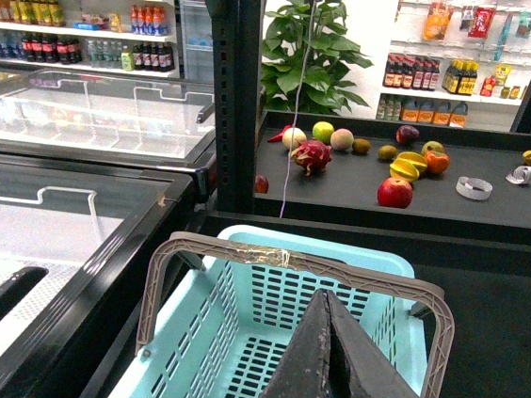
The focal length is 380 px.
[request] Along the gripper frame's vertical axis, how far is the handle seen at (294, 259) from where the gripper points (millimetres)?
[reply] Down: 118 mm
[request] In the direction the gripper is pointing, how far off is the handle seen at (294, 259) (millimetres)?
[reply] About 196 mm
